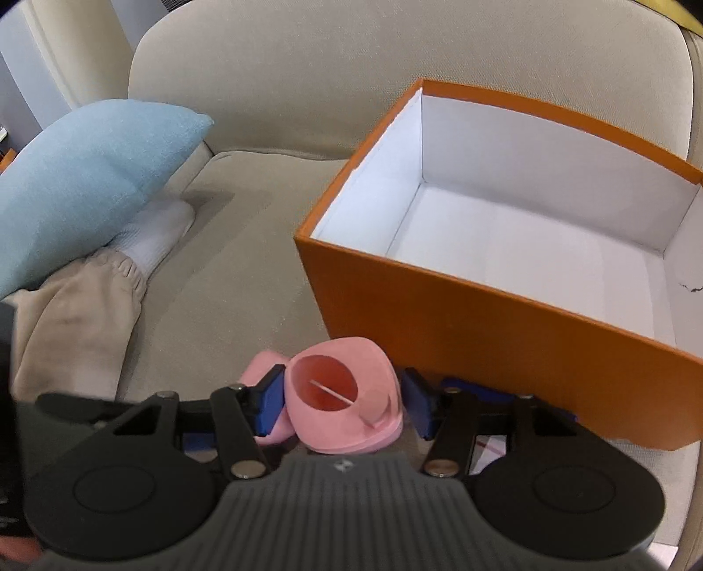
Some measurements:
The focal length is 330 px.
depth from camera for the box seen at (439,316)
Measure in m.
about 0.137 metres
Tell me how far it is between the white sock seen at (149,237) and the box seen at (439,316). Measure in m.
about 0.347 metres
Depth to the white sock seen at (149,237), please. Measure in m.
about 0.326 metres
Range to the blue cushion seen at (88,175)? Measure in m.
about 0.229 metres
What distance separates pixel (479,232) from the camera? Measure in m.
about 0.276 metres
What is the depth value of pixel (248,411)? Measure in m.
about 0.092 metres
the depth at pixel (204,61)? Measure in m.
about 0.375 metres
